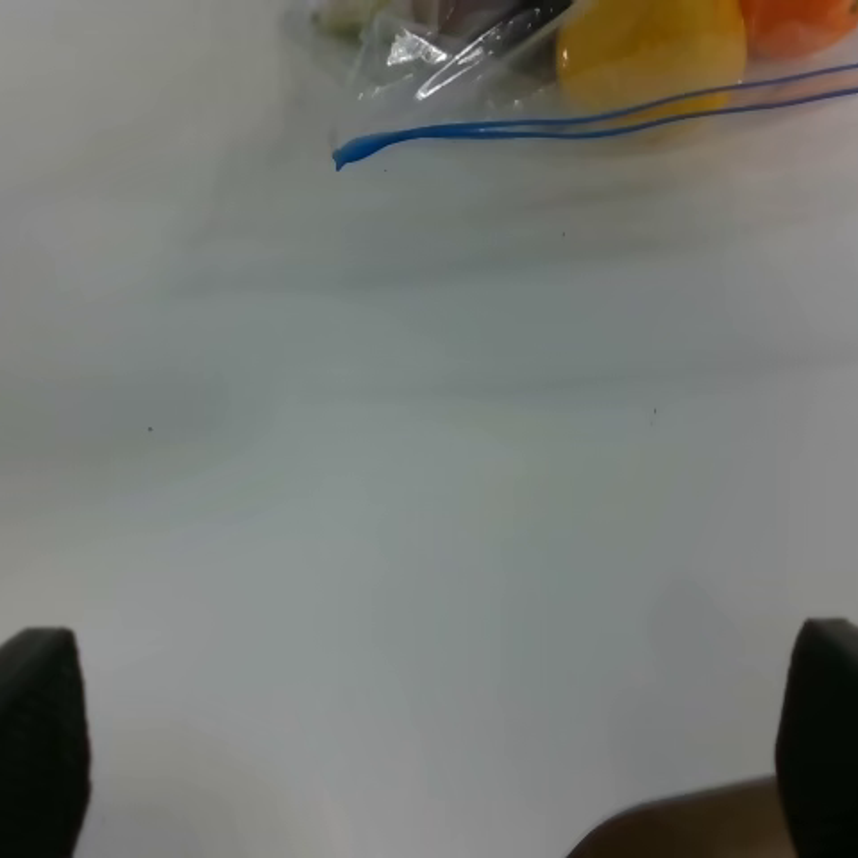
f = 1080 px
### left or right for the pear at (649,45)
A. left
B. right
B.

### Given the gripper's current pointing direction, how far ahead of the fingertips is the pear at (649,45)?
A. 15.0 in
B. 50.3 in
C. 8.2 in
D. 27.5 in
A.

